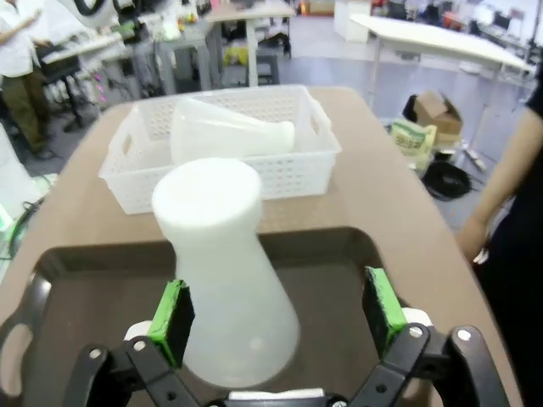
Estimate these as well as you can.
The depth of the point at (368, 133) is 0.51 meters.
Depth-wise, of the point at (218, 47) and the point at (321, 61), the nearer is the point at (218, 47).
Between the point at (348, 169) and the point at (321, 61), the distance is 3.44 meters.
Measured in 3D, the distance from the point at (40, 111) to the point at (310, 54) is 3.16 meters.
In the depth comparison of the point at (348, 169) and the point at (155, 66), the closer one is the point at (348, 169).
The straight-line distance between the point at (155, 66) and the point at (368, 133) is 2.01 meters.
